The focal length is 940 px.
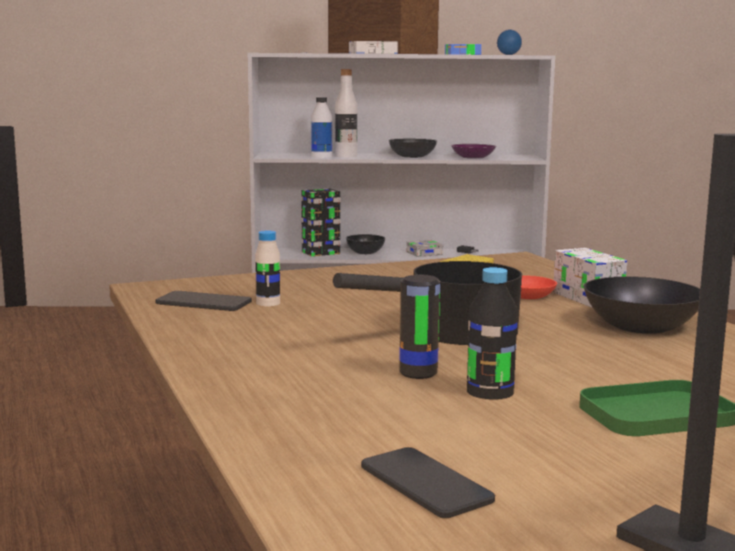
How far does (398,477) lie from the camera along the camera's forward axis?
0.947m

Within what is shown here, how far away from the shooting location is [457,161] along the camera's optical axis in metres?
2.474

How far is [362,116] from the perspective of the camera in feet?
8.548

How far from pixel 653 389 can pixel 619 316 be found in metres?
0.263

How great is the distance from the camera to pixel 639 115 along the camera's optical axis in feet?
13.149

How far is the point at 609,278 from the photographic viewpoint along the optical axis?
1595mm

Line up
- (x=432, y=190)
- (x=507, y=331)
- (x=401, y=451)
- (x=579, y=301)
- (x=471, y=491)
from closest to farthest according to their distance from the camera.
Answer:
(x=471, y=491) → (x=401, y=451) → (x=507, y=331) → (x=579, y=301) → (x=432, y=190)

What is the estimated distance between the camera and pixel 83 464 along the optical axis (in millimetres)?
2547

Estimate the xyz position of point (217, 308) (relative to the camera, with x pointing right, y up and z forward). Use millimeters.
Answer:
(-256, -56, 1601)

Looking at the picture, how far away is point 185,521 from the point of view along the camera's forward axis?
223.9 centimetres

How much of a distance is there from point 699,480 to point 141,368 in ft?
9.066

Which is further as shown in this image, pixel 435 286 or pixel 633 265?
pixel 633 265

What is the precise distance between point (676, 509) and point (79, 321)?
11.058 ft

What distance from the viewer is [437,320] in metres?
1.256

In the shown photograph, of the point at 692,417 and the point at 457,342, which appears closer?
the point at 692,417

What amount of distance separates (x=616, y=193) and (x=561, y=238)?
301 mm

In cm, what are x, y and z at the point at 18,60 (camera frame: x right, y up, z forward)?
(-145.7, 90.0, 392.8)

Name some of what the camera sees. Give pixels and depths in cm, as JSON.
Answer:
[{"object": "can", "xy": [419, 326], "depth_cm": 124.3}, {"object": "phone", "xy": [204, 300], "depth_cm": 163.1}]
